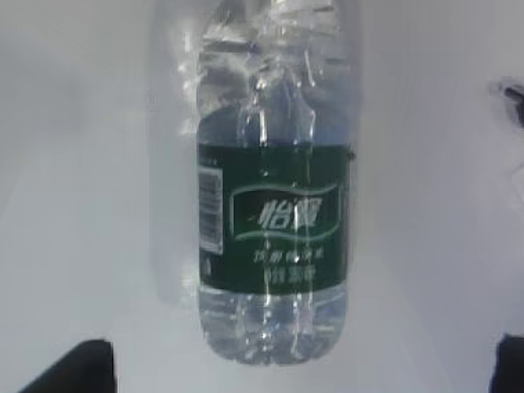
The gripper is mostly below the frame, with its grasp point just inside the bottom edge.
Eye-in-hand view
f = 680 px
**What movement along the gripper's own three axes takes its tips to the bottle at (277,58)?**
Left: 9 millimetres, up: 34 millimetres, forward: 156 millimetres.

